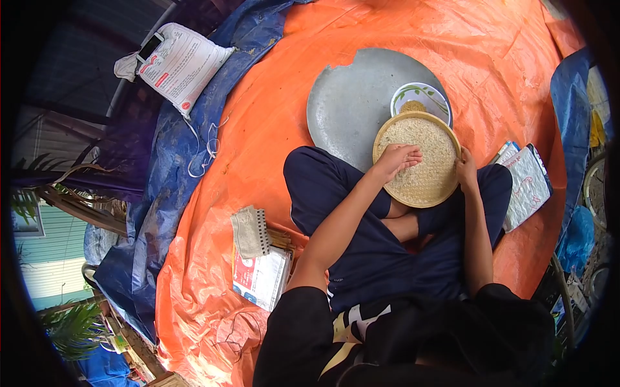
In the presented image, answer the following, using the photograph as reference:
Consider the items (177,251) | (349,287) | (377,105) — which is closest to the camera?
(349,287)

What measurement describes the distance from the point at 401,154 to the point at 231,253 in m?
0.712

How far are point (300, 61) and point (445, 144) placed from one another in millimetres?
635

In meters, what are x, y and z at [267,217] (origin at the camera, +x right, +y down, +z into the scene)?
(-0.172, 0.108, 0.671)

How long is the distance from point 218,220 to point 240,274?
241mm

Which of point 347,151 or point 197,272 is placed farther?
point 197,272

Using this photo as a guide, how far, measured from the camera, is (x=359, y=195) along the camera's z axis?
1.337 ft

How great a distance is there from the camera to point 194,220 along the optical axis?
2.700 ft

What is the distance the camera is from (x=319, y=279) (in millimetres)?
326

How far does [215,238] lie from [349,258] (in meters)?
0.614

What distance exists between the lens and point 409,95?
1.822 ft

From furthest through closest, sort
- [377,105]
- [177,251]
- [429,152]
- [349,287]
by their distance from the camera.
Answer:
[177,251], [377,105], [429,152], [349,287]

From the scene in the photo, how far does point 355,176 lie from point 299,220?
7.15 inches

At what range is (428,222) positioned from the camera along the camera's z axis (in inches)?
18.65

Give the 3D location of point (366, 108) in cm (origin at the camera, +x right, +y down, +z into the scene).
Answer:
(16.9, -26.7, 62.4)

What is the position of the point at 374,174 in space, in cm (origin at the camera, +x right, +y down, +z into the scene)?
(12.2, -2.6, 41.3)

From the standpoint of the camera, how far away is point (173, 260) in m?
0.770

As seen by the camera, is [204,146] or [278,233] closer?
[278,233]

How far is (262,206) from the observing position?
2.286ft

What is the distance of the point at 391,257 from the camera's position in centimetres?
41.5

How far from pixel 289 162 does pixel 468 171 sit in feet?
1.491

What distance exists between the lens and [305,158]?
466 mm

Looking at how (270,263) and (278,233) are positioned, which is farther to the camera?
(278,233)
